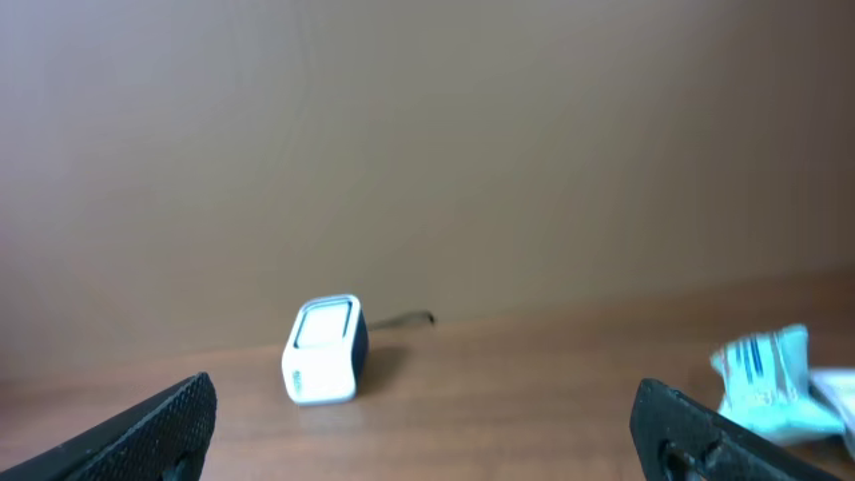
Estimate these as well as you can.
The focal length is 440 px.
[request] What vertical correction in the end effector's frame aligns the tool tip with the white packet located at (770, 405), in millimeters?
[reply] 175 millimeters down
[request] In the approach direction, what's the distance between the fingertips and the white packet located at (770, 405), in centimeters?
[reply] 17.0 centimeters
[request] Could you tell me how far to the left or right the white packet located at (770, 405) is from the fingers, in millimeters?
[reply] 258 millimeters to the right
